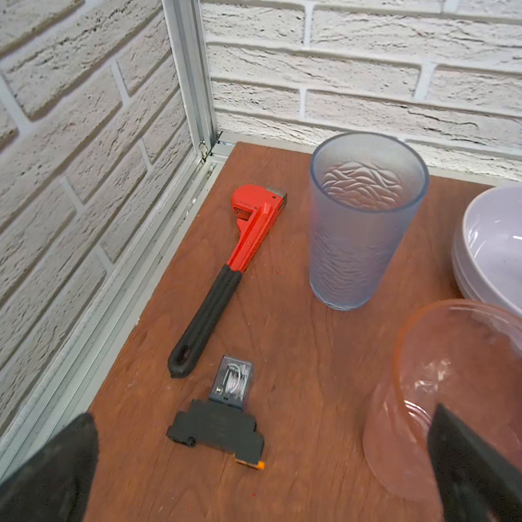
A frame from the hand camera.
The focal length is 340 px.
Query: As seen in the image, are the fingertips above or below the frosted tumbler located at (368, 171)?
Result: Below
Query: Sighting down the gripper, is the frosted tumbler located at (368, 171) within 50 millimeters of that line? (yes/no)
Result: No
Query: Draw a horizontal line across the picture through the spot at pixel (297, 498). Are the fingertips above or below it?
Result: Above
